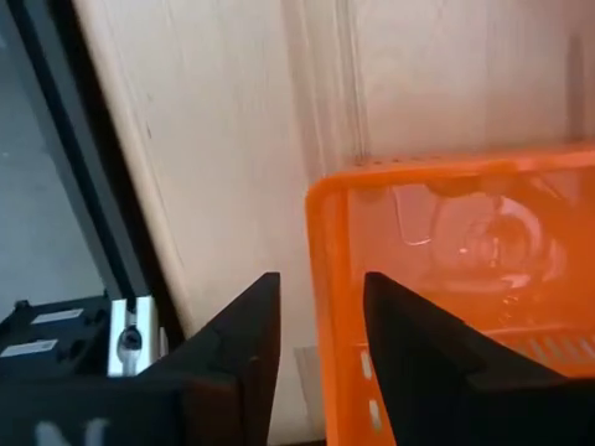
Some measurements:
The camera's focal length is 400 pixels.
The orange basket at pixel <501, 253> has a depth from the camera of 0.175 m.
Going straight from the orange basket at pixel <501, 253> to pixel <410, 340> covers 0.118 m.
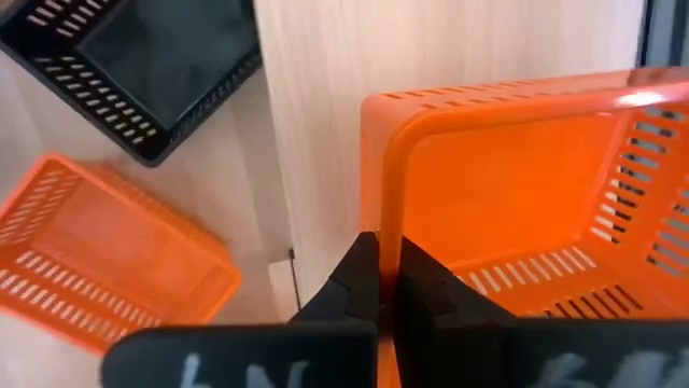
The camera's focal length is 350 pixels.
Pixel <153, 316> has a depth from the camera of 0.318 m.
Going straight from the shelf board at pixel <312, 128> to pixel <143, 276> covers 0.244 m.
